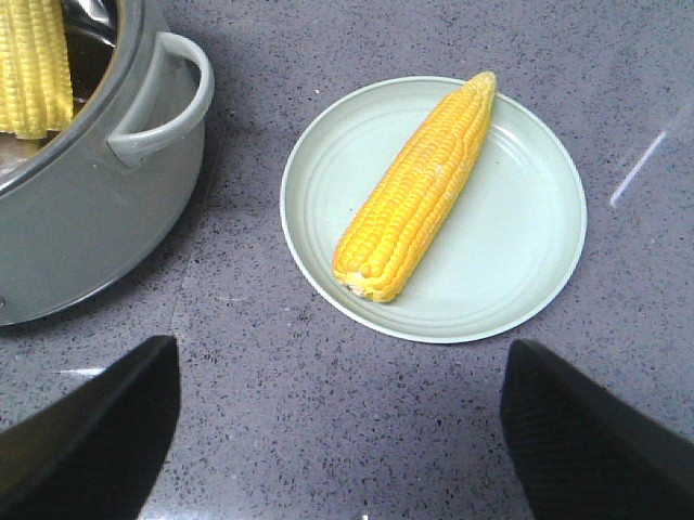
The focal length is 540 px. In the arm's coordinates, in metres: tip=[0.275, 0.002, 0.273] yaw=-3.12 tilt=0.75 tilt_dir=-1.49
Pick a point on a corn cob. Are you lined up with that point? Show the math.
Corn cob: at (388, 235)
Spot straight below the gripper: (355, 428)
Error right in the image ≈ 0.018 m
Error up in the image ≈ 0.103 m
Image right, in the arm's axes = (cos(yaw), sin(yaw)) = (cos(-3.12), sin(-3.12)) = (-1.000, -0.022)
Image up, in the arm's axes = (-sin(yaw), cos(yaw)) = (0.022, -1.000)
Move = error right * image right + error up * image up = 0.018 * (-1.000, -0.022) + 0.103 * (0.022, -1.000) = (-0.016, -0.103) m
New position = tip + move = (0.275, 0.002) + (-0.016, -0.103) = (0.259, -0.101) m
Length of the move = sqrt((-0.016)^2 + (-0.103)^2) = 0.104 m
Lined up (within 0.02 m)? 0.104 >= 0.02, so no
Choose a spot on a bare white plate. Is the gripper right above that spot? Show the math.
Bare white plate: at (504, 254)
Spot straight below the gripper: (355, 428)
Error right in the image ≈ 0.095 m
Error up in the image ≈ 0.109 m
Image right, in the arm's axes = (cos(yaw), sin(yaw)) = (cos(-3.12), sin(-3.12)) = (-1.000, -0.022)
Image up, in the arm's axes = (-sin(yaw), cos(yaw)) = (0.022, -1.000)
Move = error right * image right + error up * image up = 0.095 * (-1.000, -0.022) + 0.109 * (0.022, -1.000) = (-0.093, -0.111) m
New position = tip + move = (0.275, 0.002) + (-0.093, -0.111) = (0.182, -0.109) m
Length of the move = sqrt((-0.093)^2 + (-0.111)^2) = 0.145 m
Lined up (within 0.02 m)? 0.145 >= 0.02, so no
